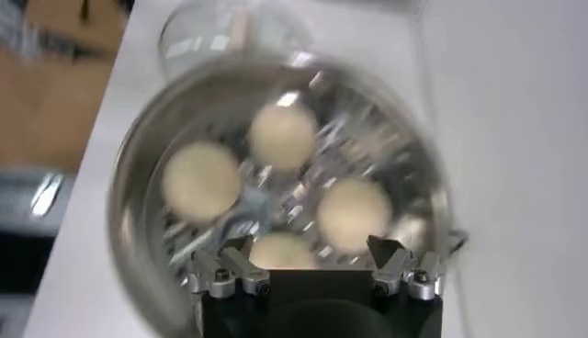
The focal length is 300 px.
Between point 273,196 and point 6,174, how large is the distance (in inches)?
40.18

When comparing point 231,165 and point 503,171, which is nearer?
point 231,165

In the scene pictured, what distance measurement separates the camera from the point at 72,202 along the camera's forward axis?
425 millimetres

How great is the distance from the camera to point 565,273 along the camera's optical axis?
1.594 feet

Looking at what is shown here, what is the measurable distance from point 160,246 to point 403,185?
0.24 metres

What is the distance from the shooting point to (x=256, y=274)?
0.498 ft

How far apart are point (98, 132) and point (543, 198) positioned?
764 millimetres

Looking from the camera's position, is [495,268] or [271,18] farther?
[271,18]

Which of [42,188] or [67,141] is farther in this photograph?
[67,141]

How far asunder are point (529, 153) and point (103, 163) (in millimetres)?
743

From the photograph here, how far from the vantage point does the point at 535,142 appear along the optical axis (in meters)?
0.58

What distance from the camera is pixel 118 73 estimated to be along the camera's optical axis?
20.34 inches

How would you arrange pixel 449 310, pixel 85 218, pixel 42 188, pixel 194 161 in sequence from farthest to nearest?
pixel 42 188 > pixel 449 310 > pixel 85 218 > pixel 194 161

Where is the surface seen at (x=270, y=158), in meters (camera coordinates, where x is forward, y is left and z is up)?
(0.317, 0.028, 0.012)

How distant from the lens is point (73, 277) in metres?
0.39

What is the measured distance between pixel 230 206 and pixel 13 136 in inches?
53.69

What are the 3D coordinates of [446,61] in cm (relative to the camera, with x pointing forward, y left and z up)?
(61.0, -30.3, 22.3)

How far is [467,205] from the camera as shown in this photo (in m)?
0.51

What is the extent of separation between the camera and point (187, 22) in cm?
57.7

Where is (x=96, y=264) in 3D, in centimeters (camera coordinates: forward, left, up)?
(39.9, 26.8, -12.5)

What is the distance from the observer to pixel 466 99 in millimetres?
589

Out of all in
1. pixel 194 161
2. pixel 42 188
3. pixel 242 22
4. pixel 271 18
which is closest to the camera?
pixel 194 161

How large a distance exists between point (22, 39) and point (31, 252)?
0.75 m
